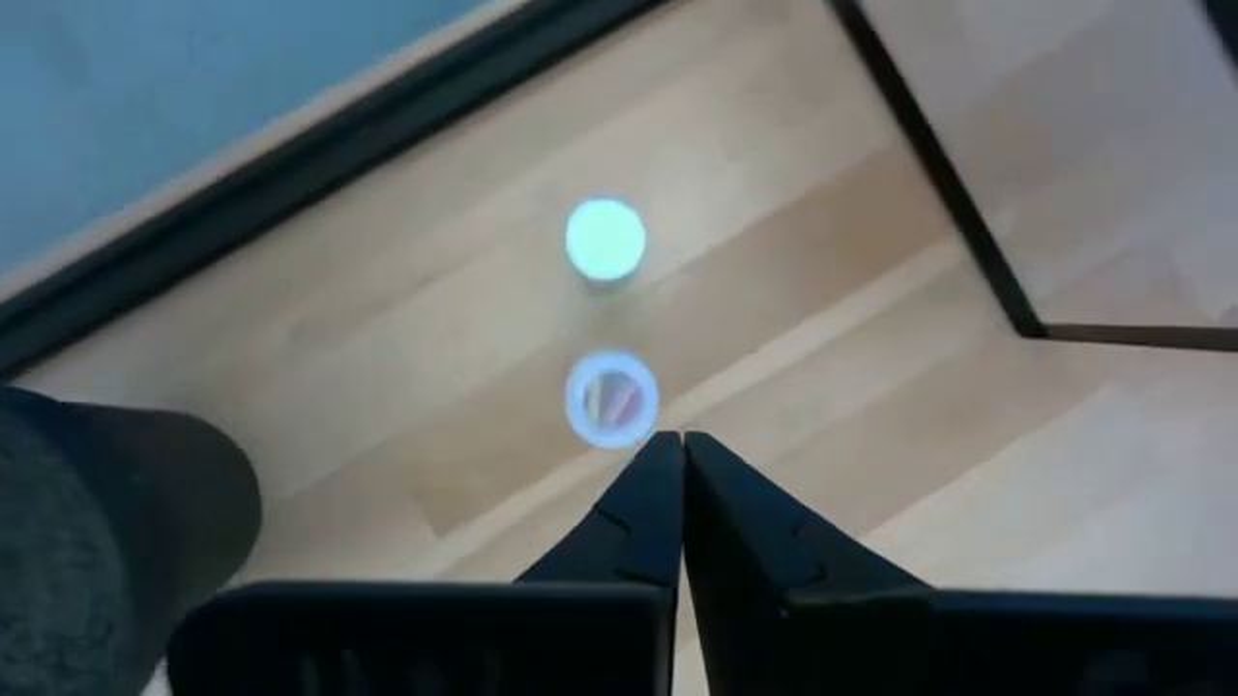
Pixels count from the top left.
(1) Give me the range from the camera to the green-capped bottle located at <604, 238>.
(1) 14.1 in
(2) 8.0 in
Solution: 2
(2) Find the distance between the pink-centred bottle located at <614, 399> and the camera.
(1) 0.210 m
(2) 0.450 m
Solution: 1
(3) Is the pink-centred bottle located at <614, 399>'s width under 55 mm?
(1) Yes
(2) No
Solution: 1
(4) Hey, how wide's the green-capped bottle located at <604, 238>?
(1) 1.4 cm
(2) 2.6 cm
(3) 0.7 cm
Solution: 2
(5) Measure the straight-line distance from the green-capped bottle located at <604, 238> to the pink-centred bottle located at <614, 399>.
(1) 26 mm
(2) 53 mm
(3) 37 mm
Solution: 2
